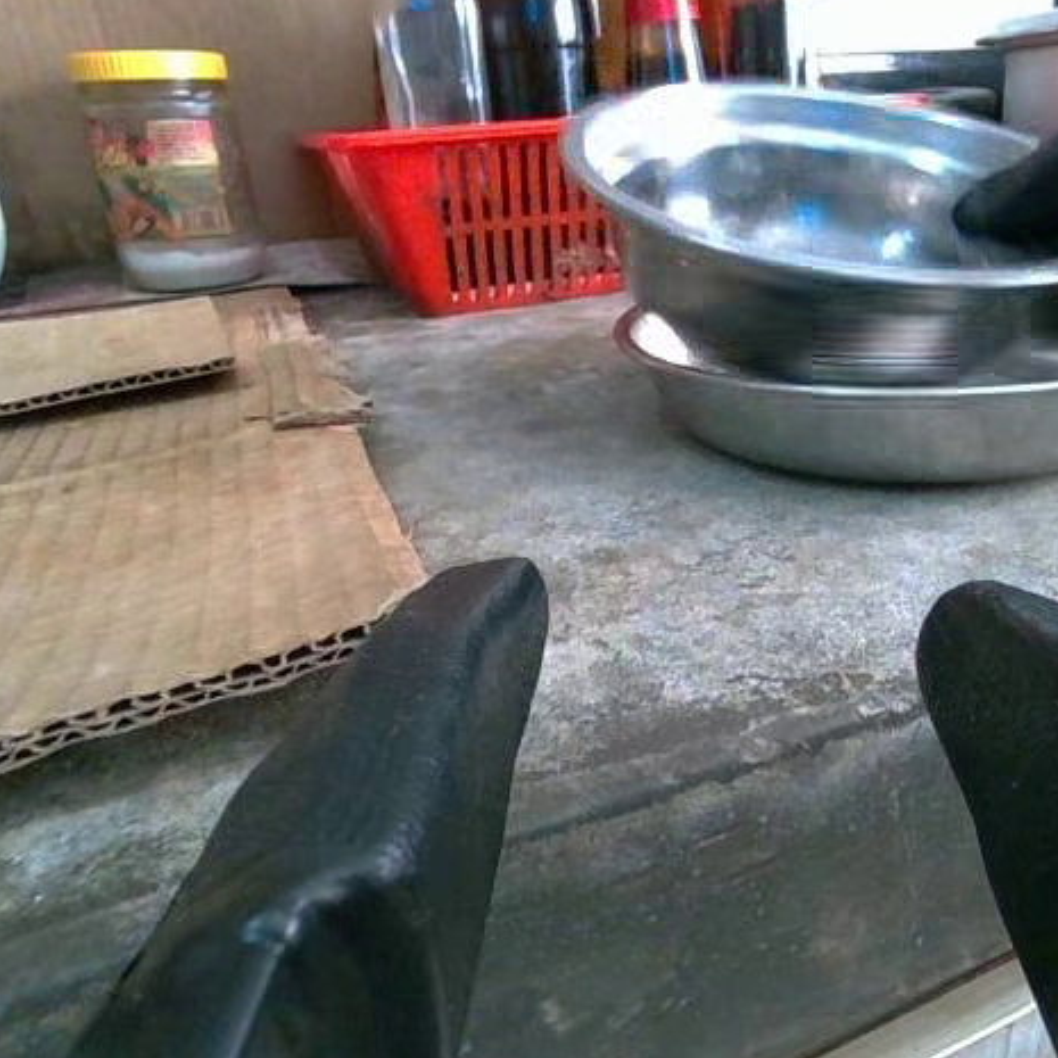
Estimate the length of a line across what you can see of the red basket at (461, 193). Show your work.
Real span ≈ 8.4 cm
Edges: (457, 125), (469, 311)
Span in the image = √((469 - 457)² + (311 - 125)²) = 186 px
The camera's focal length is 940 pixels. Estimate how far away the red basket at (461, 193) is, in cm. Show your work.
Depth = focal length × real span / span in the image = 940 × 8.4 / 186 = 42.5 cm
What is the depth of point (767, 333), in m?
0.22
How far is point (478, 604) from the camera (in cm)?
8.8
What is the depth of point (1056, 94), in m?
0.49
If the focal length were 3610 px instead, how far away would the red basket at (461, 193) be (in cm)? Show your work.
Depth = focal length × real span / span in the image = 3610 × 8.4 / 186 = 163.0 cm
